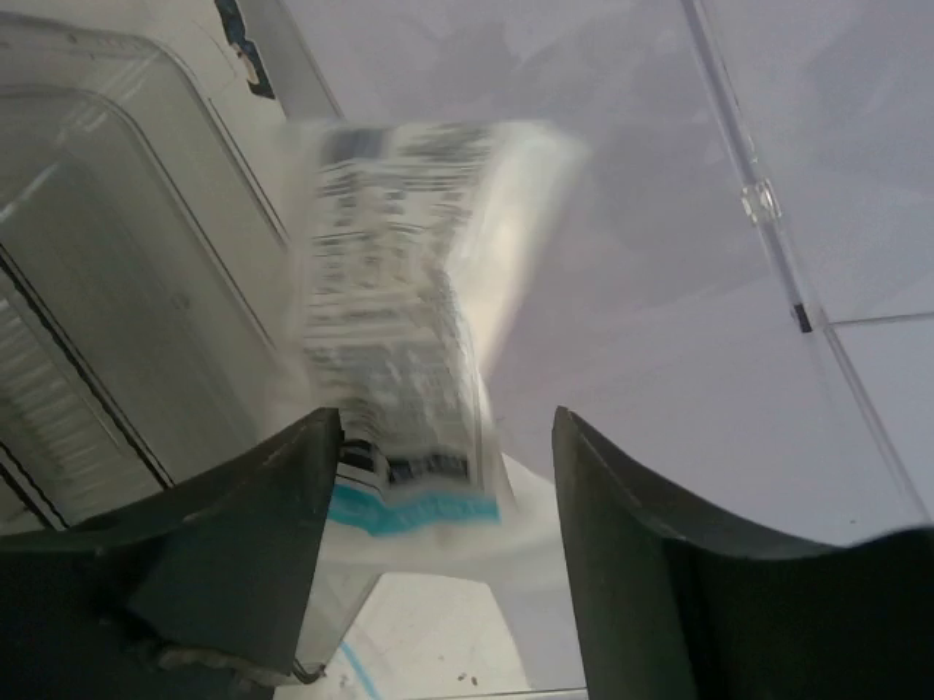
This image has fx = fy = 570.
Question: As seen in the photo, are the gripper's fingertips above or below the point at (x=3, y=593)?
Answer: Above.

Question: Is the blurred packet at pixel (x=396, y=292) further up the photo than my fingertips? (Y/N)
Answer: Y.

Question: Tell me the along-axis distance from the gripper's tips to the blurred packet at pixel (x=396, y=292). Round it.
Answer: Around 0.02 meters.

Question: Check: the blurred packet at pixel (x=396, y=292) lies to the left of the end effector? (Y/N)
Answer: Y.

